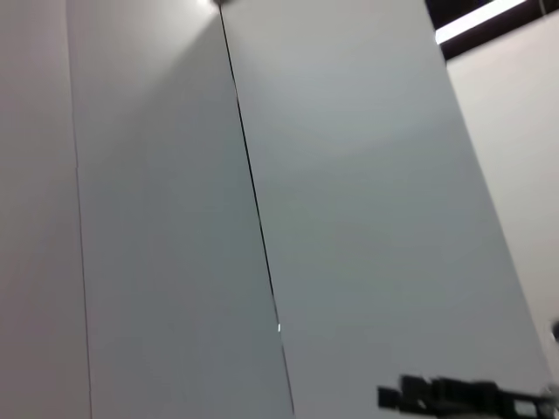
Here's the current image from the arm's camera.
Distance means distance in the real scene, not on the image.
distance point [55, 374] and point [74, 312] 7.2 cm.
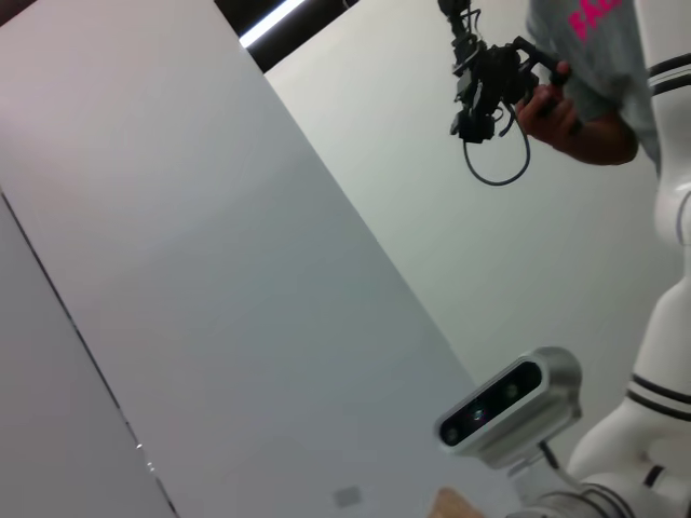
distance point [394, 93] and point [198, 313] 165.8 cm.
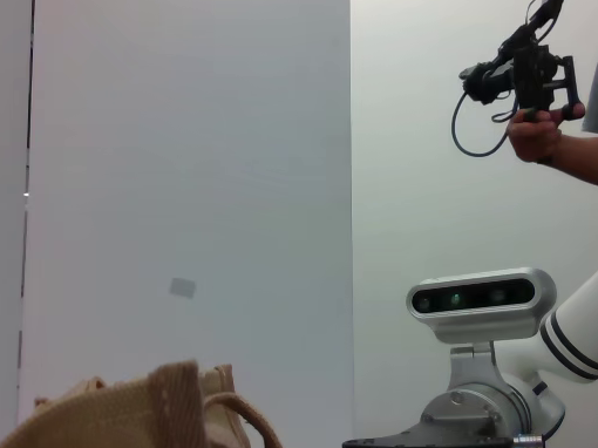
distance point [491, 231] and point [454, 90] 45.9 cm.
